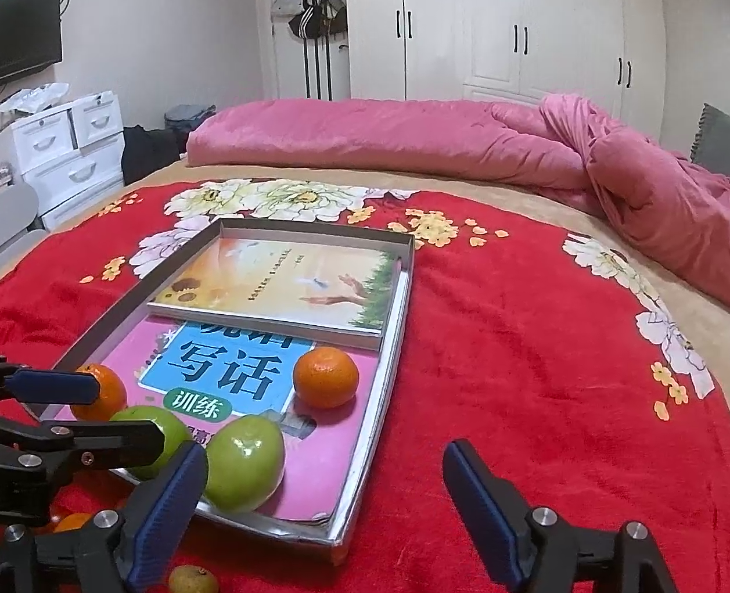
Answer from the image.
Prompt: Say how far the surface at 298,68 is from the surface at 352,105.
Response: ~268.4 cm

Prompt: Tell me how far into the scene the surface at 352,105 sits, measured from the camera.
Response: ~82.6 cm

Prompt: How far apart are the surface at 394,503 and the surface at 244,48 in real space, point to point?
Response: ~348.9 cm

Prompt: Report the depth value at the surface at 426,481.
Response: ~16.8 cm

Prompt: Which is farther out, the surface at 596,341 or the surface at 244,48?
Response: The surface at 244,48

